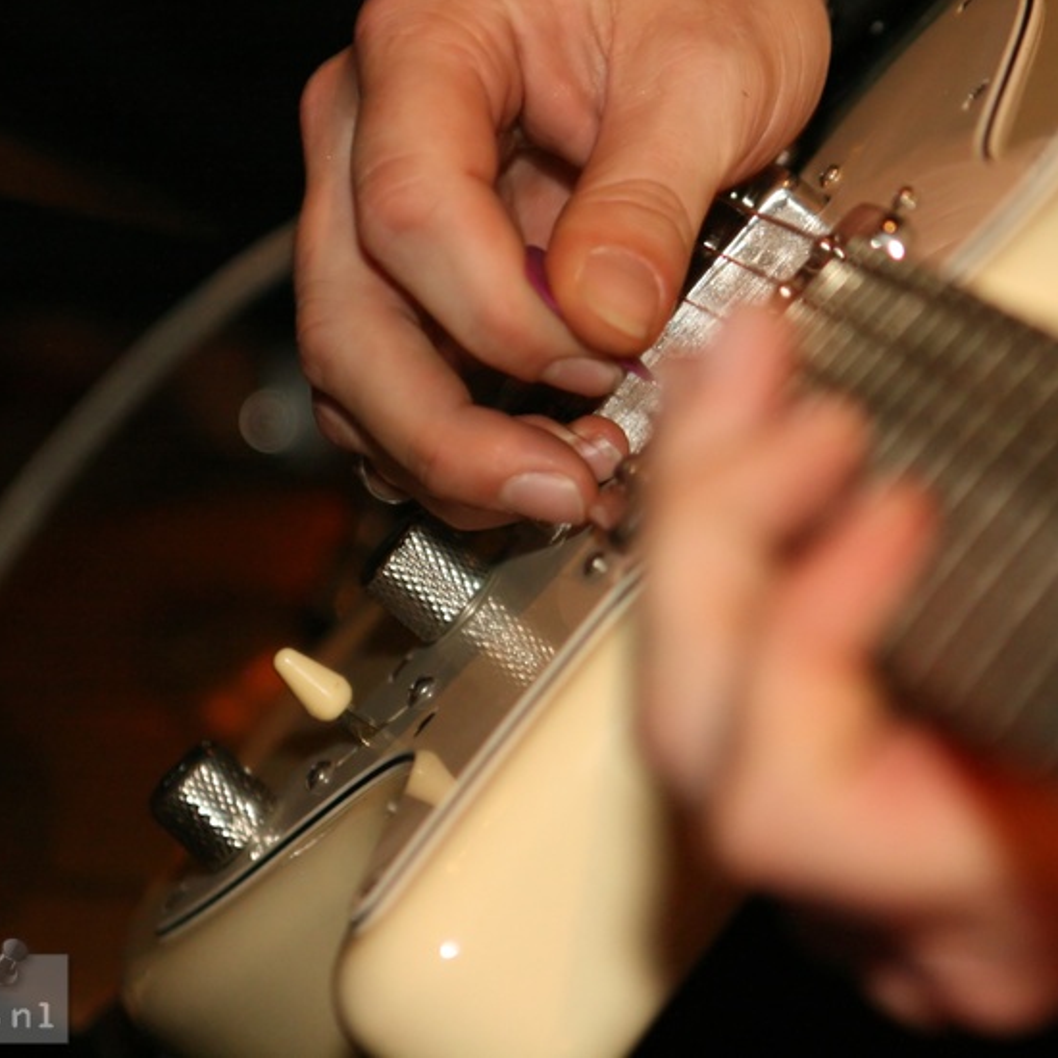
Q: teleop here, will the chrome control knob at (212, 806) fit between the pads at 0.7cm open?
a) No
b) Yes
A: a
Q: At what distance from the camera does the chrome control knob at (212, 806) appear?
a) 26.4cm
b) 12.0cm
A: a
